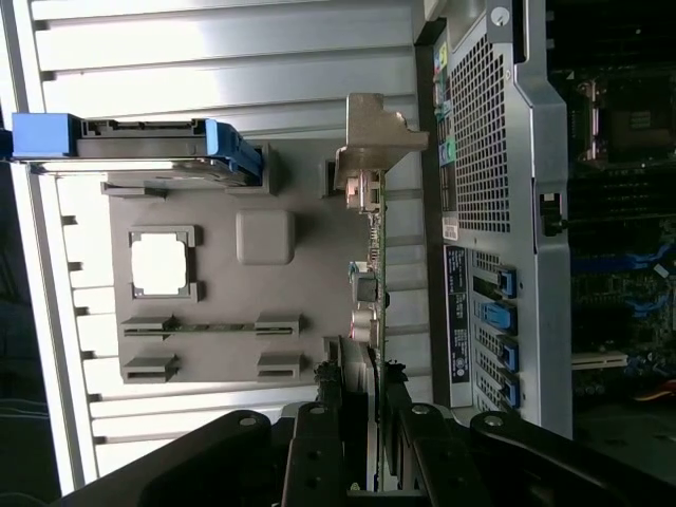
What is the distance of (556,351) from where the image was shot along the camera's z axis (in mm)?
199

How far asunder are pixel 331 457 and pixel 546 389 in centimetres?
15.8

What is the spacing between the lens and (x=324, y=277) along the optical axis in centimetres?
35.9

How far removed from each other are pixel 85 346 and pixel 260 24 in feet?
1.041

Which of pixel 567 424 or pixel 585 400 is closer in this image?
pixel 567 424

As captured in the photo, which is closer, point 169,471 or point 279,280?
point 169,471

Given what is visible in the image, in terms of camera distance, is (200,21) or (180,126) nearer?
(180,126)

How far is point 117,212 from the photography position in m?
0.347

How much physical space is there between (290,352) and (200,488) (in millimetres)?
279

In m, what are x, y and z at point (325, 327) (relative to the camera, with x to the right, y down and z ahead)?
(-0.010, 0.060, 0.363)

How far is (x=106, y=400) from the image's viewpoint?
375 mm

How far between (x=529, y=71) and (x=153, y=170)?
191 millimetres

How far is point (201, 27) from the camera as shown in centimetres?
34.1

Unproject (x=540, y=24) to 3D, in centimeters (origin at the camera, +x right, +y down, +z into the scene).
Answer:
(9.8, -11.3, 19.9)

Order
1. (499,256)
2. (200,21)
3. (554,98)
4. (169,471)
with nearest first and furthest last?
1. (169,471)
2. (554,98)
3. (499,256)
4. (200,21)

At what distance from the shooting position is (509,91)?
205 mm

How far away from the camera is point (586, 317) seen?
35.2 centimetres

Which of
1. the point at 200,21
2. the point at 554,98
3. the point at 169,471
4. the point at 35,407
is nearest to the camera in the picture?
the point at 169,471

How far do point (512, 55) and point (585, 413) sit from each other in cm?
29.7

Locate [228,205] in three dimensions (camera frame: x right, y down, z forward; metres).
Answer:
(-0.091, -0.045, 0.350)

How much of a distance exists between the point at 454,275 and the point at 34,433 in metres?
1.469

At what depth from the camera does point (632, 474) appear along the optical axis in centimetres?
7.9

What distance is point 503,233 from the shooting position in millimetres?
228
